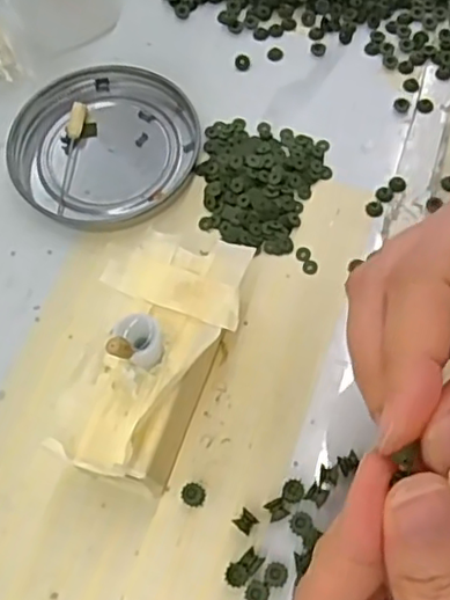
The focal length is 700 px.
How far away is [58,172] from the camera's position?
0.305 meters

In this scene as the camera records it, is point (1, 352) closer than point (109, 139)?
Yes

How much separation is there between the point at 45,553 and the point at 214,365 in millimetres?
86

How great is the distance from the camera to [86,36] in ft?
1.072

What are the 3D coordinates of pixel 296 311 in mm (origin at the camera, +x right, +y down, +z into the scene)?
(29, 4, 270)

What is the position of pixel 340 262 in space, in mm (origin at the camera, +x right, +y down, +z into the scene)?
(47, -15, 275)

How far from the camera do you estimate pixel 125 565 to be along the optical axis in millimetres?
240

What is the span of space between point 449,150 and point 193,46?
12.9cm

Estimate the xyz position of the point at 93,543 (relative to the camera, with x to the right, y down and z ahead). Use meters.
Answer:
(-0.044, 0.083, 0.243)

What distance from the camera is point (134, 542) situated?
24.2 cm

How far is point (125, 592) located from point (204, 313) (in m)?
0.096

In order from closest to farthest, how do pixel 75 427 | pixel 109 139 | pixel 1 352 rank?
1. pixel 75 427
2. pixel 1 352
3. pixel 109 139

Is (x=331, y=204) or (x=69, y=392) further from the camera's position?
(x=331, y=204)

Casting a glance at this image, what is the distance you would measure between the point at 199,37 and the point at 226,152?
0.070m

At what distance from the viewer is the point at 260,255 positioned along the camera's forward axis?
10.98 inches

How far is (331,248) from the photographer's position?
27.9cm

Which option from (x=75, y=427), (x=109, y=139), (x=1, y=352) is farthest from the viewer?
(x=109, y=139)

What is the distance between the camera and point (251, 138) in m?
0.302

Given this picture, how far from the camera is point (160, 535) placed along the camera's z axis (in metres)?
0.242

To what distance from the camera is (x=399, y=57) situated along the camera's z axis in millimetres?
313

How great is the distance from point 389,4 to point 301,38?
0.152ft

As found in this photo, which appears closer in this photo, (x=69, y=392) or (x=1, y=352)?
(x=69, y=392)

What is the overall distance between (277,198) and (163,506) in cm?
12.7
